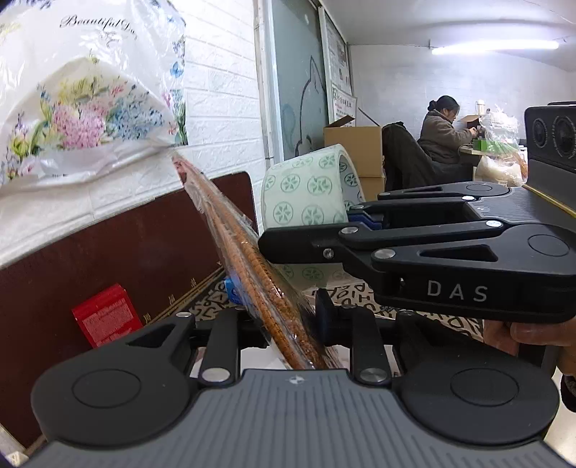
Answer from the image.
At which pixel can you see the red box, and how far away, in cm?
104,315, 31.6 cm

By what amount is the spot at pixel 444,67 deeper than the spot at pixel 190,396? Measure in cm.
202.0 cm

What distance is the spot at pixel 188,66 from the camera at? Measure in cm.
53.6 cm

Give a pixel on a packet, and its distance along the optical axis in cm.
248,259, 11.8 cm

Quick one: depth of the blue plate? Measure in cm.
I can't tell, because I don't see any blue plate.

